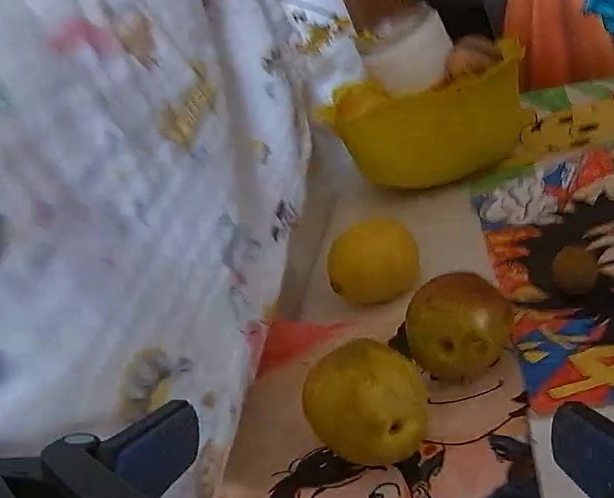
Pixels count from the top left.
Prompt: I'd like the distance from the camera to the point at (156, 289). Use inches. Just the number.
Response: 8

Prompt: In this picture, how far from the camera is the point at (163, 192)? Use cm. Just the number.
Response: 22

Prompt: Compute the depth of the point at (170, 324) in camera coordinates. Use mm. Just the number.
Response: 199

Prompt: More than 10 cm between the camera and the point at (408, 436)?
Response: yes

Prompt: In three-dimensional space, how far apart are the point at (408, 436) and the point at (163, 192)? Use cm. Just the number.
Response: 14

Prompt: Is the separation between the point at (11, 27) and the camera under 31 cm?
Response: yes

